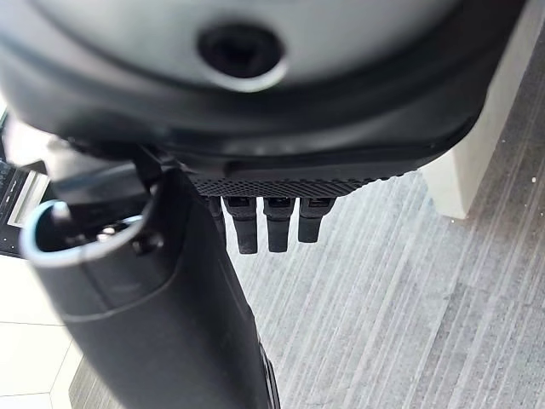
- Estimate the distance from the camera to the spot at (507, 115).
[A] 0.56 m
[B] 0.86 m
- A
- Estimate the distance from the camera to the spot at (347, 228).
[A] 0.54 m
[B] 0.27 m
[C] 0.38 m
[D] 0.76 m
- D
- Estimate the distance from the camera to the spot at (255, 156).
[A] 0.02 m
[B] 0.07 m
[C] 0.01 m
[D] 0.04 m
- B
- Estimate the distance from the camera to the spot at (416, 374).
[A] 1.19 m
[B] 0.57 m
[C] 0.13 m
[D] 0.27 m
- B
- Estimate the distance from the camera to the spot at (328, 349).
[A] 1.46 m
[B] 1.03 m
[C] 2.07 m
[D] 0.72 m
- D
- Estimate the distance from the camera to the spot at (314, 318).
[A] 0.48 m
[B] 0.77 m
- B
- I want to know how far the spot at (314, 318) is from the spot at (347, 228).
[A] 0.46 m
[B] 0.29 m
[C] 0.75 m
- B
